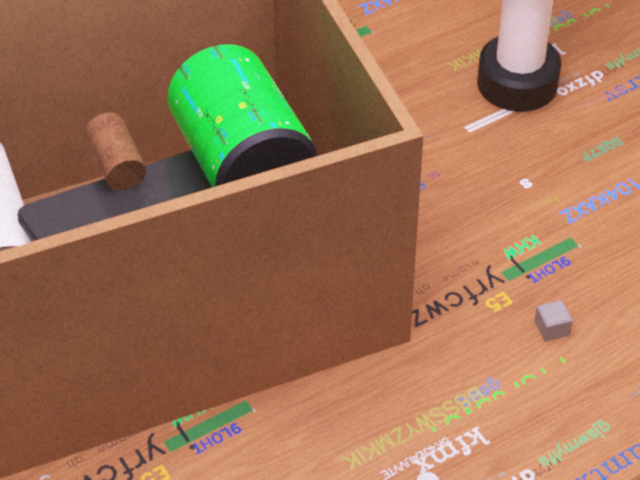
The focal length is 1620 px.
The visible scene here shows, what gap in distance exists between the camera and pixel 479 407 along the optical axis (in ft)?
3.885

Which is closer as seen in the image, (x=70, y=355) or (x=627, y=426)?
(x=70, y=355)

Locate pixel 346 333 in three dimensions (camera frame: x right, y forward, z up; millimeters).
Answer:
(19, 1184, -68)

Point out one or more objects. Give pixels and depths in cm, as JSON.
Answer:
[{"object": "block", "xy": [553, 320], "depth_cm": 121.1}, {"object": "can", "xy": [235, 115], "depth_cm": 108.5}]

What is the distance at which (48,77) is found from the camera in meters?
1.234

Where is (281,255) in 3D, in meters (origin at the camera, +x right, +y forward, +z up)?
(-0.026, 1.090, -0.010)

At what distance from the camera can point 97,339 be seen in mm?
1077

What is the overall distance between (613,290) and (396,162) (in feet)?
0.901

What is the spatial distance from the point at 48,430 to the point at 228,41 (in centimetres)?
34.8

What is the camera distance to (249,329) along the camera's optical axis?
1.135 meters

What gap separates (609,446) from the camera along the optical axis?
1.162 meters

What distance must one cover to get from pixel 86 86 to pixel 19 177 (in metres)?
0.100

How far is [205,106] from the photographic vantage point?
110.4 centimetres

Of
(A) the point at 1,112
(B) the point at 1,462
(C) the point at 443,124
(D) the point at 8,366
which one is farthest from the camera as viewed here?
(C) the point at 443,124

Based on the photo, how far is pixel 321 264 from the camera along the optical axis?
1114mm

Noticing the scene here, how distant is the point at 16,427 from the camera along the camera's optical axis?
3.642 feet

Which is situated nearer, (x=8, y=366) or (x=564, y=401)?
(x=8, y=366)

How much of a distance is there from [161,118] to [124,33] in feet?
0.332
